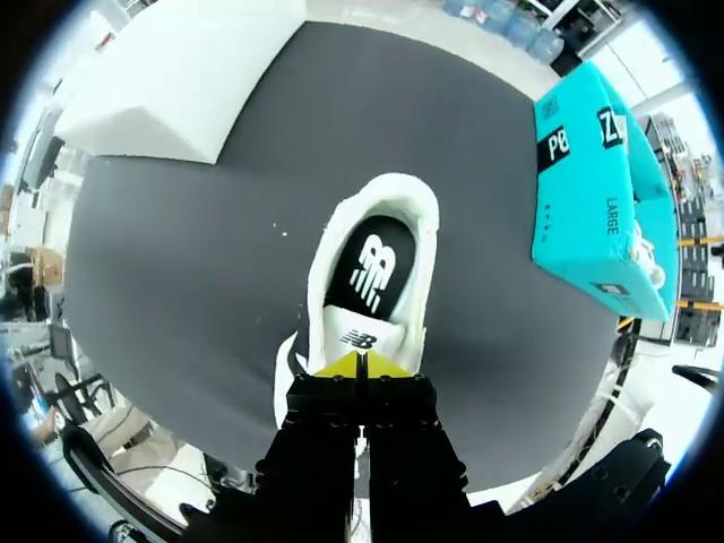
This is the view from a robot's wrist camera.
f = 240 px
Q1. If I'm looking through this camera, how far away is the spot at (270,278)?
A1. 23.0 centimetres

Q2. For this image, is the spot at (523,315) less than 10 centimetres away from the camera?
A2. no

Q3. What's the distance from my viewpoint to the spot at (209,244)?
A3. 22.5 centimetres

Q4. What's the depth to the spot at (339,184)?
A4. 23.7 centimetres

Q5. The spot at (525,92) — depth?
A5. 26.1 centimetres

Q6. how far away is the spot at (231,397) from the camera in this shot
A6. 22.4 centimetres

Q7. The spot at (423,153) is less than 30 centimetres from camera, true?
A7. yes

